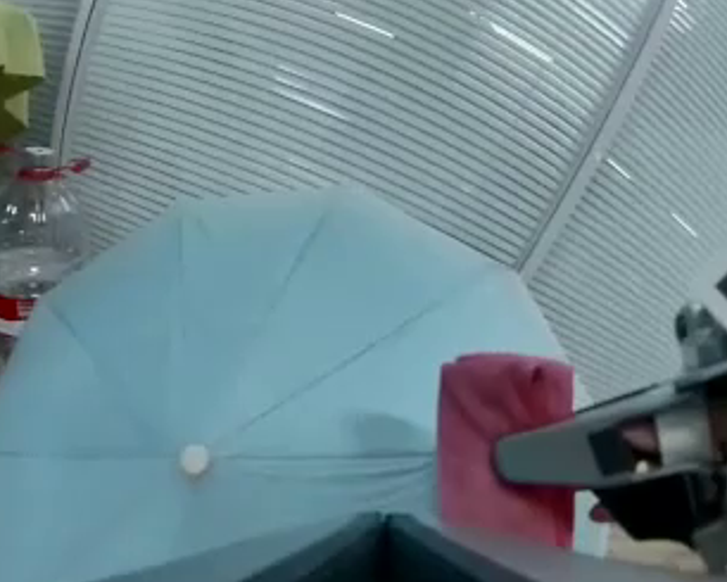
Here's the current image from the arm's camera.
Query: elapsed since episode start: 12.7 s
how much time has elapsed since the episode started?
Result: 12.7 s
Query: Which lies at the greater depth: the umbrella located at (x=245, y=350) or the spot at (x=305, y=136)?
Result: The spot at (x=305, y=136)
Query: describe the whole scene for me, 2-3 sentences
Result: An open light blue umbrella with a pale round tip fills much of the view, in front of closed horizontal blinds. On the right, a grey gripper-like tool is at a folded pinkish-red cloth. A clear plastic bottle with a red handle and something yellow-green are at the left edge.
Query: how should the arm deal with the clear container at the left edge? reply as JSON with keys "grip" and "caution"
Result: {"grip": "close gently around the neck or body and keep it upright", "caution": "thin clear plastic can flex and is hard to see, so avoid squeezing hard"}
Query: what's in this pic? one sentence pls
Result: A wrist-camera view of a pinkish-red cloth at a grey gripper, with an open light blue umbrella and window blinds behind it.
